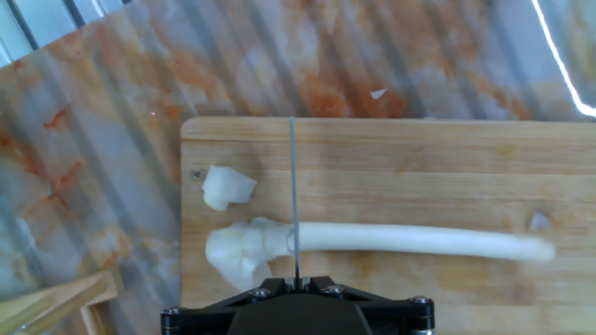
The 3D distance between the spot at pixel (239, 73) and the spot at pixel (101, 193) comes to 14.2 cm.
As the crow flies, the spot at pixel (426, 285) to the spot at pixel (257, 59) is 21.4 cm.
From the viewpoint of this photo, the spot at pixel (74, 56) is 32.0 cm away.
